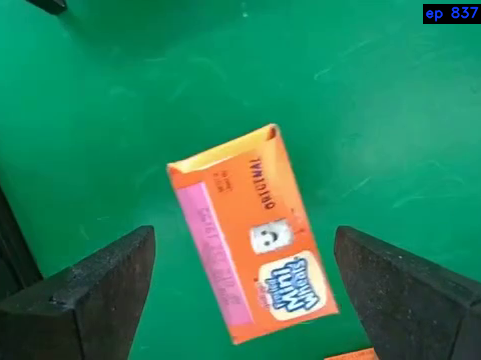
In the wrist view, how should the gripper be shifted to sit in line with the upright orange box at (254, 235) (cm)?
0.3 cm to the right; 0.1 cm up
